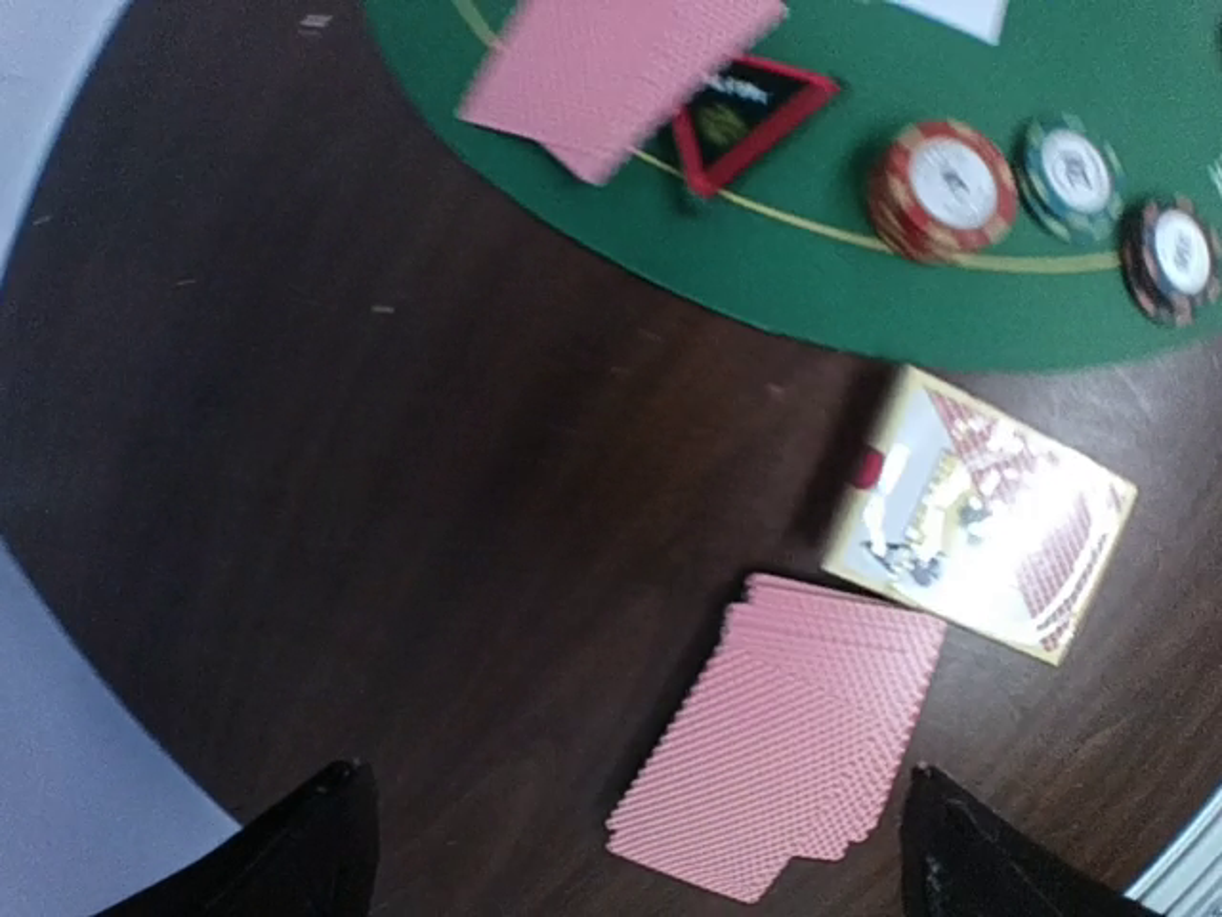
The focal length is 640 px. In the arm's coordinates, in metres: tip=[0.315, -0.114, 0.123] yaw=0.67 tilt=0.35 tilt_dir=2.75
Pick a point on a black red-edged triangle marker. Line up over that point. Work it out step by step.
Black red-edged triangle marker: pixel (757, 100)
Where the gripper would land: (696, 595)
Error right in the picture: about 0.019 m
Error up in the picture: about 0.160 m
Picture right, in the arm's axes = (cos(yaw), sin(yaw)) = (cos(0.67), sin(0.67)) = (0.784, 0.621)
Picture up, in the arm's axes = (-sin(yaw), cos(yaw)) = (-0.621, 0.784)
Move = error right * picture right + error up * picture up = 0.019 * (0.784, 0.621) + 0.160 * (-0.621, 0.784) = (-0.084, 0.137) m
New position = tip + move = (0.315, -0.114) + (-0.084, 0.137) = (0.231, 0.023) m
Distance to move = sqrt((-0.084)^2 + 0.137^2) = 0.161 m
Lined up before moving (within 0.02 m)? 0.161 >= 0.02, so no
